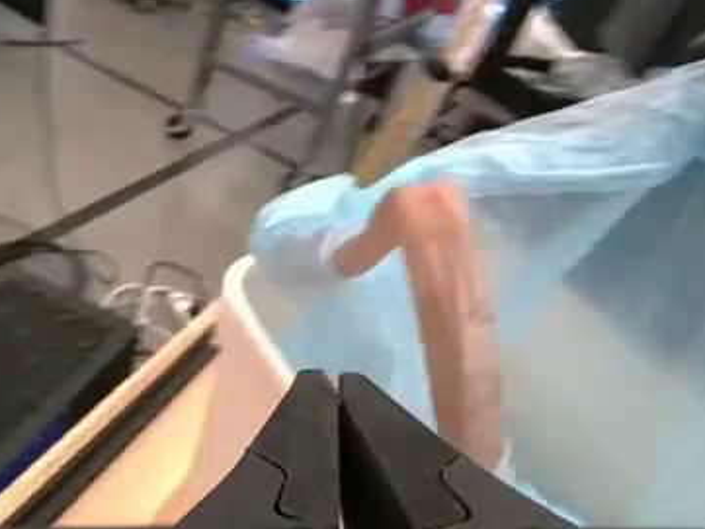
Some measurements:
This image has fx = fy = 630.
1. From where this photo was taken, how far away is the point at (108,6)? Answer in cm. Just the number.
403.4
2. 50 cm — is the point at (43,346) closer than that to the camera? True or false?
false
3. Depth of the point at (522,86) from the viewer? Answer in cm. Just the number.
104.2
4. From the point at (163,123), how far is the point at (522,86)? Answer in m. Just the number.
2.264
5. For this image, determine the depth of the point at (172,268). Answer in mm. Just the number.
2077
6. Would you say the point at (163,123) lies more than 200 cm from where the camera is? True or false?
true
